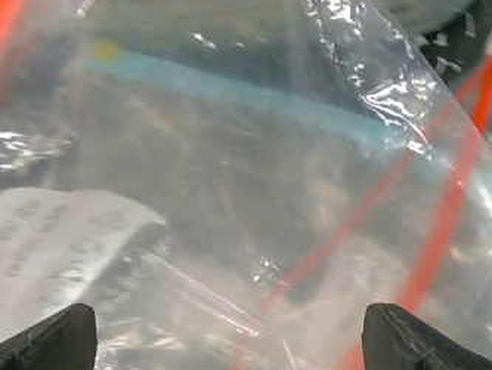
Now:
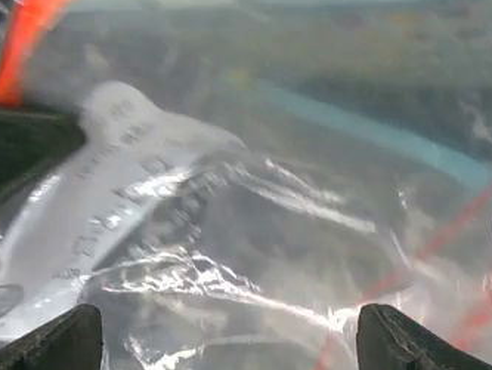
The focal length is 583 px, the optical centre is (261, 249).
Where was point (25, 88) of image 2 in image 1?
moved
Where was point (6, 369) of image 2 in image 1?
on the gripper
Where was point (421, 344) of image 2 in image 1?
on the gripper
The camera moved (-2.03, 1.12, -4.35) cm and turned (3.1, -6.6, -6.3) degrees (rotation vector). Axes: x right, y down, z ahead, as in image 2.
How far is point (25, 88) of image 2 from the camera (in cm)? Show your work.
Same point in image 1: it moved, so can't triangulate
Depth ≈ 19.4 cm
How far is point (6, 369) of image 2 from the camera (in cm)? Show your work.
Same point in image 1: it moves with the camera, so can't triangulate
Depth ≈ 9.5 cm
